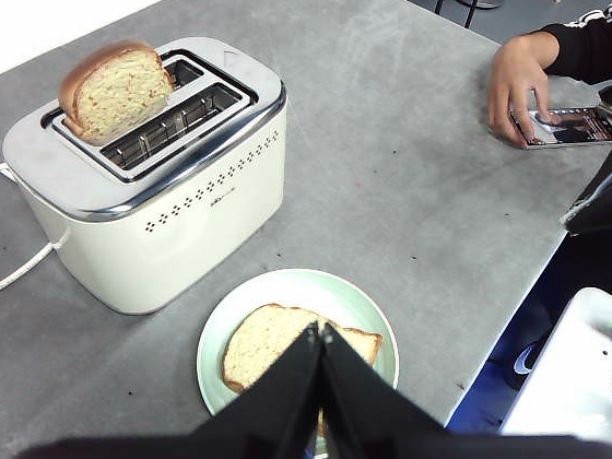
What's the depth of the phone at (568,126) in this frame?
77.2 centimetres
How far apart, point to point, are point (109,18) and the phone at (568,126)?
78.5 centimetres
Work out how far point (66,195) is from the camera's viewpoint.
40.4 centimetres
